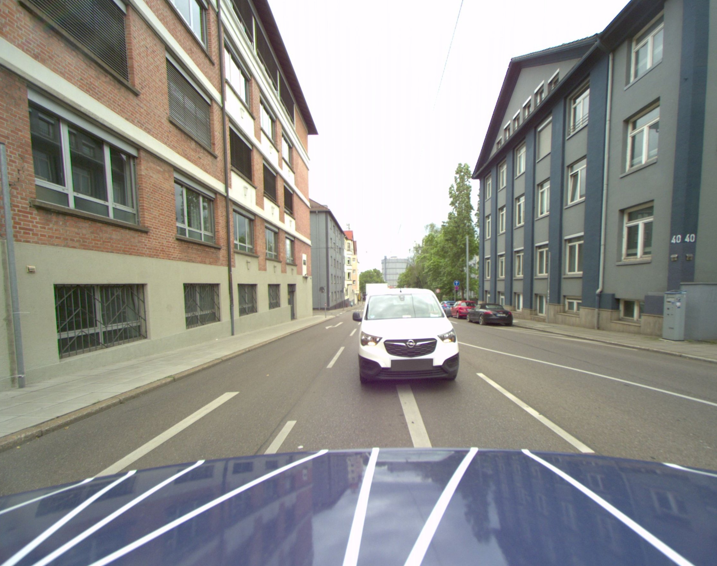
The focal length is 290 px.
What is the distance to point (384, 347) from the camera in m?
4.57

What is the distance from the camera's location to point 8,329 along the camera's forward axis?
543 cm

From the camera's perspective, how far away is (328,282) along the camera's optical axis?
4074cm

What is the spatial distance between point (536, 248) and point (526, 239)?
1249 millimetres

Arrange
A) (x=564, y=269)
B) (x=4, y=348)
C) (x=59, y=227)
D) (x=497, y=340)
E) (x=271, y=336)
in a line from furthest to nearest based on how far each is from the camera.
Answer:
1. (x=564, y=269)
2. (x=271, y=336)
3. (x=497, y=340)
4. (x=59, y=227)
5. (x=4, y=348)

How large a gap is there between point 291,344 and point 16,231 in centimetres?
777

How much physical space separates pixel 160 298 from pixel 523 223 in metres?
21.8

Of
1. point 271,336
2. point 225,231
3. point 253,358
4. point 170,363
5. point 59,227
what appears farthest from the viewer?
point 271,336

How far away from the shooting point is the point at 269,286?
18.4 meters

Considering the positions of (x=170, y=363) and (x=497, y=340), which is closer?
(x=170, y=363)

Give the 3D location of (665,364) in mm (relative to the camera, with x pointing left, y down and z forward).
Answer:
(-7894, 2089, 6875)

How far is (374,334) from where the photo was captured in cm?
504

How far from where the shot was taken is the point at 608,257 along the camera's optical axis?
41.2 ft

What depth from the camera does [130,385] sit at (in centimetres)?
612

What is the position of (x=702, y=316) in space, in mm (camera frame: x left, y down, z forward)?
(-11033, 1058, 8599)

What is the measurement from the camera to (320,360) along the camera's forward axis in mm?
8309

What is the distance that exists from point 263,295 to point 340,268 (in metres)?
35.1

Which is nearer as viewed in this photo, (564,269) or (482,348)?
(482,348)

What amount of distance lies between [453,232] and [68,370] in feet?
130

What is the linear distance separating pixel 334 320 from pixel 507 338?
15.5m

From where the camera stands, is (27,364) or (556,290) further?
(556,290)

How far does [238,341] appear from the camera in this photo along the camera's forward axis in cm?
1244

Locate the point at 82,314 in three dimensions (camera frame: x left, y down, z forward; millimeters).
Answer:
(6280, 752, 7032)
